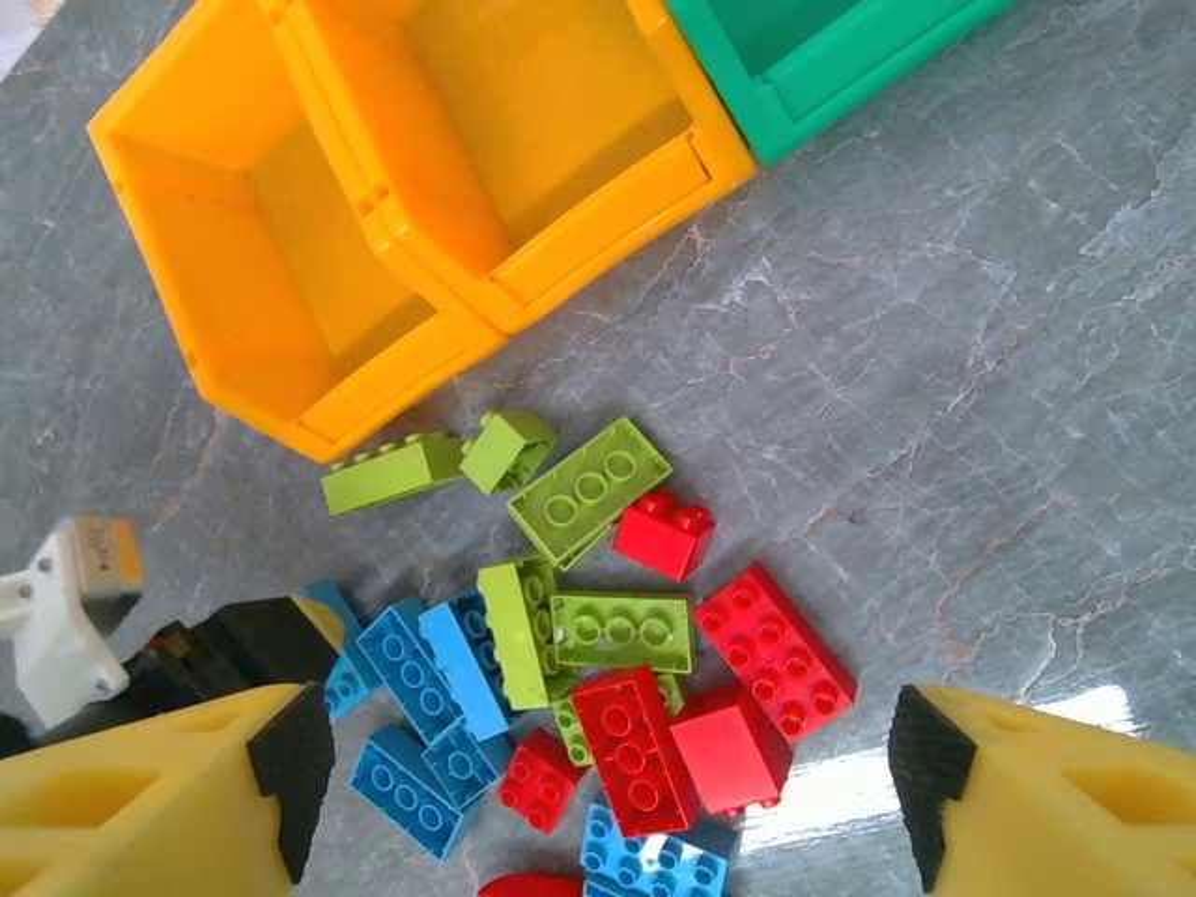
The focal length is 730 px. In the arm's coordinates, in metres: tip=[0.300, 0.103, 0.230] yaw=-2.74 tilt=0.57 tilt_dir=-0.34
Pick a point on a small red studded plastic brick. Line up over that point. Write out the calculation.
Small red studded plastic brick: pixel (754, 625)
Spot straight below the gripper: (840, 492)
Gap right in the picture ≈ -0.030 m
Gap up in the picture ≈ -0.052 m
Picture right, in the arm's axes = (cos(yaw), sin(yaw)) = (cos(-2.74), sin(-2.74)) = (-0.920, -0.391)
Picture up, in the arm's axes = (-sin(yaw), cos(yaw)) = (0.391, -0.920)
Move = gap right × picture right + gap up × picture up = -0.030 × (-0.920, -0.391) + (-0.052) × (0.391, -0.920) = (0.007, 0.060) m
Target = tip + move = (0.300, 0.103) + (0.007, 0.060) = (0.307, 0.163) m
Distance to move = √(0.007² + 0.060²) = 0.060 m
Lined up before moving (within 0.02 m)? 0.060 ≥ 0.02, so no
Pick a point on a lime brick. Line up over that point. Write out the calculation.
Lime brick: pixel (574, 503)
Spot straight below the gripper: (840, 492)
Gap right in the picture ≈ -0.099 m
Gap up in the picture ≈ -0.006 m
Picture right, in the arm's axes = (cos(yaw), sin(yaw)) = (cos(-2.74), sin(-2.74)) = (-0.920, -0.391)
Picture up, in the arm's axes = (-sin(yaw), cos(yaw)) = (0.391, -0.920)
Move = gap right × picture right + gap up × picture up = -0.099 × (-0.920, -0.391) + (-0.006) × (0.391, -0.920) = (0.089, 0.044) m
Target = tip + move = (0.300, 0.103) + (0.089, 0.044) = (0.389, 0.147) m
Distance to move = √(0.089² + 0.044²) = 0.099 m
Lined up before moving (within 0.02 m)? 0.099 ≥ 0.02, so no
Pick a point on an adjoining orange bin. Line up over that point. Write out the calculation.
Adjoining orange bin: pixel (313, 335)
Spot straight below the gripper: (840, 492)
Gap right in the picture ≈ -0.261 m
Gap up in the picture ≈ 0.068 m
Picture right, in the arm's axes = (cos(yaw), sin(yaw)) = (cos(-2.74), sin(-2.74)) = (-0.920, -0.391)
Picture up, in the arm's axes = (-sin(yaw), cos(yaw)) = (0.391, -0.920)
Move = gap right × picture right + gap up × picture up = -0.261 × (-0.920, -0.391) + 0.068 × (0.391, -0.920) = (0.267, 0.039) m
Target = tip + move = (0.300, 0.103) + (0.267, 0.039) = (0.567, 0.142) m
Distance to move = √(0.267² + 0.039²) = 0.270 m
Lined up before moving (within 0.02 m)? 0.270 ≥ 0.02, so no
